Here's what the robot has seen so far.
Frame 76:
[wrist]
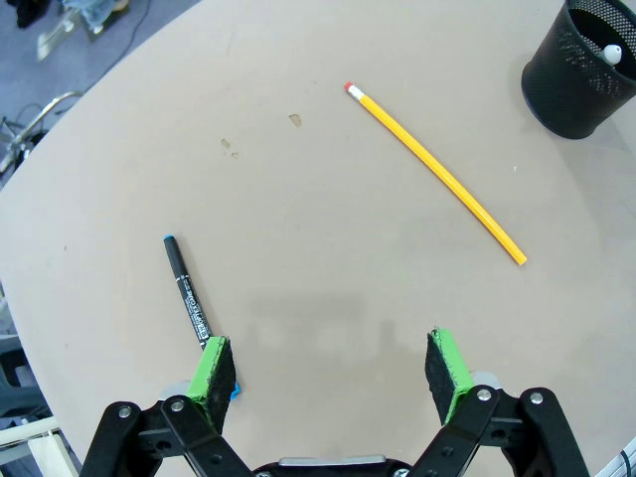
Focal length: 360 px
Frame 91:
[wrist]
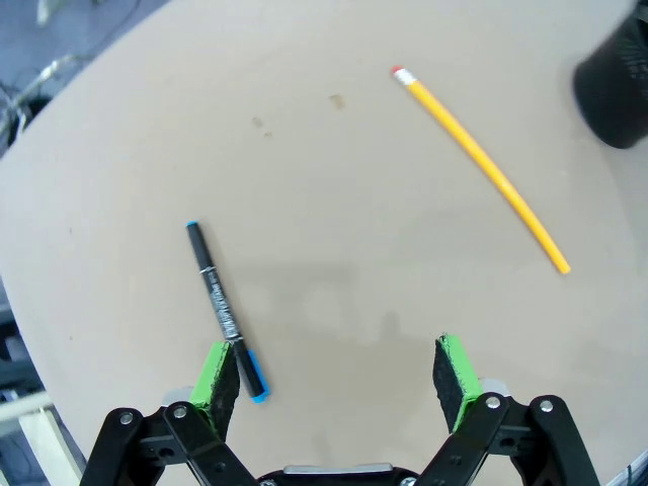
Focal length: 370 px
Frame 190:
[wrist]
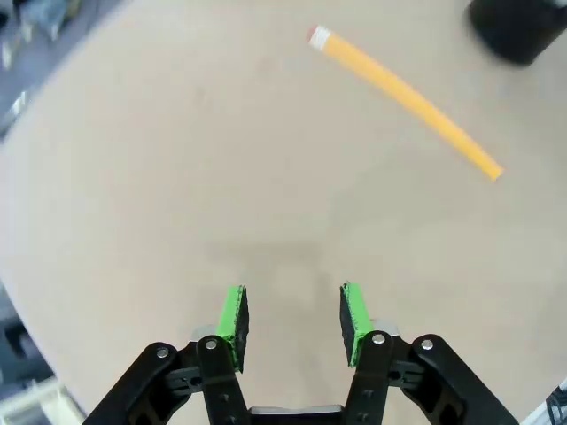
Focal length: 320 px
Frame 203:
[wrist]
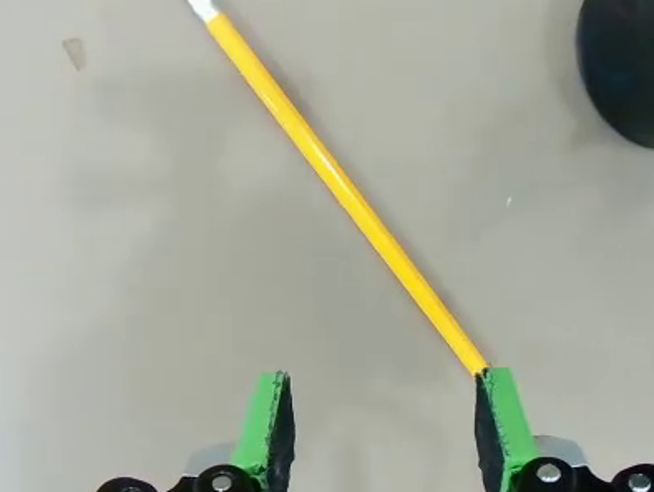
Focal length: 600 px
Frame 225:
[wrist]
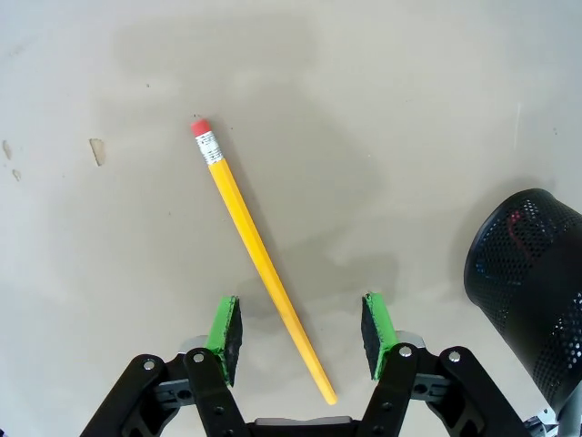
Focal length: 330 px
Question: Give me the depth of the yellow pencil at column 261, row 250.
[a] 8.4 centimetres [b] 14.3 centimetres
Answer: b

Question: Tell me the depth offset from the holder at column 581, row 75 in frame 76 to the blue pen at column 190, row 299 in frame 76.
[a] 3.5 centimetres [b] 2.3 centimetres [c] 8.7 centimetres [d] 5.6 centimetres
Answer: c

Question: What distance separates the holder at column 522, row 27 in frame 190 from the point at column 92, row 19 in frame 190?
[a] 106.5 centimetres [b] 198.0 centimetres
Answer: b

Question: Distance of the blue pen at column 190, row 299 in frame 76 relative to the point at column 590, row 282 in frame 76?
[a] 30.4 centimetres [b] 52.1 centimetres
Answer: a

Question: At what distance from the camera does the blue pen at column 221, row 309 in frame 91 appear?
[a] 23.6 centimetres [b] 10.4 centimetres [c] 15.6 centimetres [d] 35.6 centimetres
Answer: a

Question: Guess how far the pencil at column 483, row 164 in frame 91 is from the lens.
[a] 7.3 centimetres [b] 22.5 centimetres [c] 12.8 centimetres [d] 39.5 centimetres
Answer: b

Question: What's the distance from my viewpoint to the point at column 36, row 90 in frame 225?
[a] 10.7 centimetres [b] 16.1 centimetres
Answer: a

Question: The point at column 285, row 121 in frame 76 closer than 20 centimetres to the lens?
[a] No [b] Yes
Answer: a

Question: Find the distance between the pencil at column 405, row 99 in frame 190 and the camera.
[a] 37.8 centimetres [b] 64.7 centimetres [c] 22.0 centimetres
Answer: c

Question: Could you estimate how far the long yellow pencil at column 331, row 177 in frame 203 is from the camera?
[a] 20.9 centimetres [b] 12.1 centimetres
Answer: a

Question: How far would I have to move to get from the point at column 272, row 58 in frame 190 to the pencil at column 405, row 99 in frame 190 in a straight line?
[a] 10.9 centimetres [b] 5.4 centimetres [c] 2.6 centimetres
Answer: a

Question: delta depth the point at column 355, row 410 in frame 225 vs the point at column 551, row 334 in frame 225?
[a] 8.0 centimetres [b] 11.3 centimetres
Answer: b

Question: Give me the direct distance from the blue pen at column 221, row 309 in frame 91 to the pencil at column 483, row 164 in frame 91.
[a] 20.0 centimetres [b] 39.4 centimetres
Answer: a

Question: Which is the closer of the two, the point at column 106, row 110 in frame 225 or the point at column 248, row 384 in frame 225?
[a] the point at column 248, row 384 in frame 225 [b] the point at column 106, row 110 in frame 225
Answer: b

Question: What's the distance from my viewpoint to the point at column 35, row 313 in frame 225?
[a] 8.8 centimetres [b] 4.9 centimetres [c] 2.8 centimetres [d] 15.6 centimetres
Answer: d

